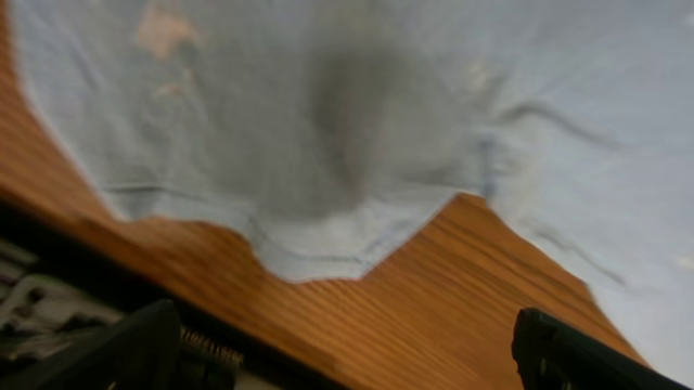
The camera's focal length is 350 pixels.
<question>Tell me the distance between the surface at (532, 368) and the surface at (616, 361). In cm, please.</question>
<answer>Around 2.5 cm.</answer>
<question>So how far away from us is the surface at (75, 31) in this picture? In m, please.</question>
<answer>Around 0.133 m.</answer>
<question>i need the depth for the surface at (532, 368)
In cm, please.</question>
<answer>Its depth is about 8.6 cm.</answer>
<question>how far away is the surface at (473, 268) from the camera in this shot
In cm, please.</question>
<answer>Maybe 20.4 cm.</answer>
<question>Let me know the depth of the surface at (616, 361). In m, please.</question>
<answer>Depth: 0.064 m.</answer>
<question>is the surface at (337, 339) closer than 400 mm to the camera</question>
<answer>Yep</answer>
